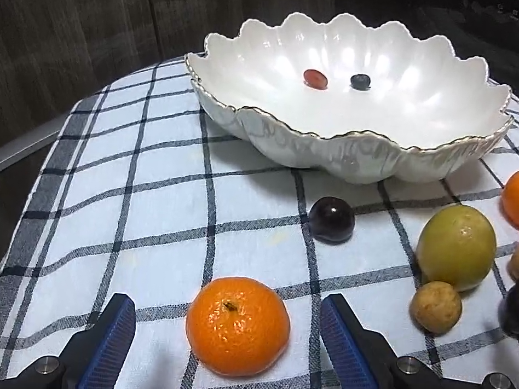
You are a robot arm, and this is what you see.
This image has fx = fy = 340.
Compared with the spot now at the image centre, does the white scalloped bowl at pixel (423, 162) slip out of the picture earlier or later when the camera turns right? Return JSON. Answer: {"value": "later"}
From which side should air be blown at the white scalloped bowl at pixel (423, 162) to move it away from the photo's middle, left or right? Return JSON. Answer: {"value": "left"}
If the aim is to nudge the blueberry so it ends up further from the orange mandarin at pixel (238, 324), should the gripper contact the blueberry on its right or left side from the camera's perspective? Return JSON. Answer: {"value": "left"}
To centre the blueberry in the photo, should the blueberry be slid right or left, as seen from the camera? Return JSON. Answer: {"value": "left"}
Sharing only one half of the picture, left or right, which half would mostly show the checked cloth at pixel (150, 224)? Return JSON. Answer: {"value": "left"}
